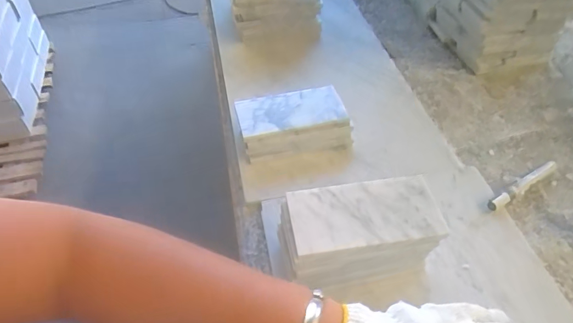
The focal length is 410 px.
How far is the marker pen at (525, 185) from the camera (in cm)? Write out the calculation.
Edge pixels: (487, 207), (556, 164)
True size parallel to the image plane ≈ 10.7 cm
Size in pixels = sqrt((556 - 487)^2 + (207 - 164)^2) = 81 px
Distance from the camera = focal length * true size / size in pixels = 410 * 10.7 / 81 = 54.2 cm
